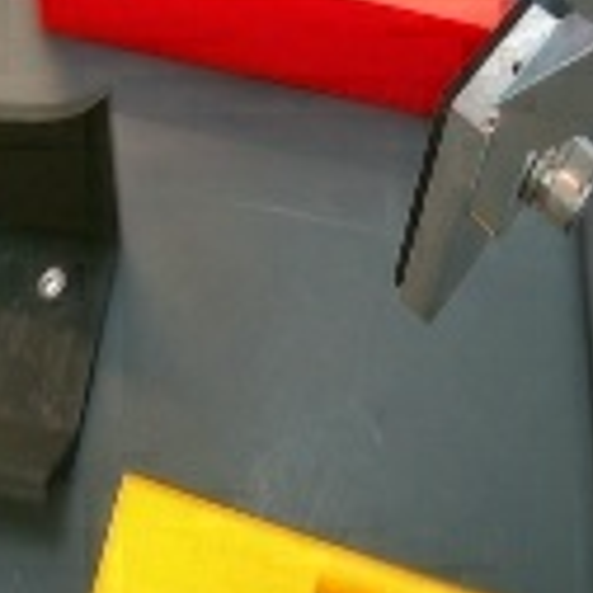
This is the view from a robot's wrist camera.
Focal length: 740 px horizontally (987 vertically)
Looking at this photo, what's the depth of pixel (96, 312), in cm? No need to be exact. Approximately 30 centimeters.
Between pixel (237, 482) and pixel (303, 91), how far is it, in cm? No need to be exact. It's about 16 centimeters.
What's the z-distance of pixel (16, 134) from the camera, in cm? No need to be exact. I'd say 28 centimeters.
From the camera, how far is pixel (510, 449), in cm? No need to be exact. Somewhere near 31 centimeters.
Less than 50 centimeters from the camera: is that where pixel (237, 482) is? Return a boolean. true
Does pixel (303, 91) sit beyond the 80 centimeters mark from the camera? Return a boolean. false
